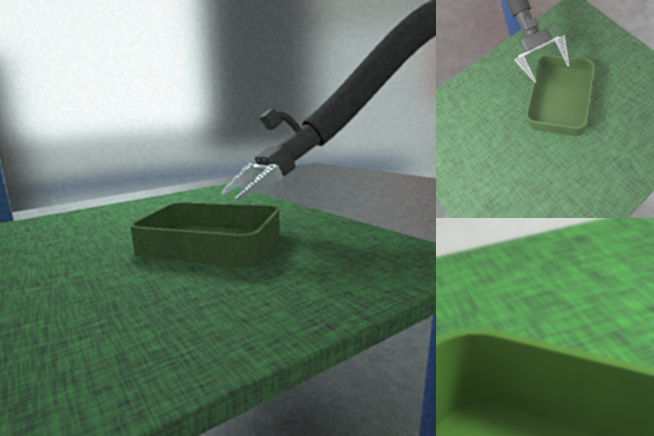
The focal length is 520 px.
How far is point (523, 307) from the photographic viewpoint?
0.45 metres

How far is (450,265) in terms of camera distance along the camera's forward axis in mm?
530

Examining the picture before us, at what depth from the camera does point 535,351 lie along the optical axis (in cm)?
29.3

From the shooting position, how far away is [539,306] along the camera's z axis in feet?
1.46
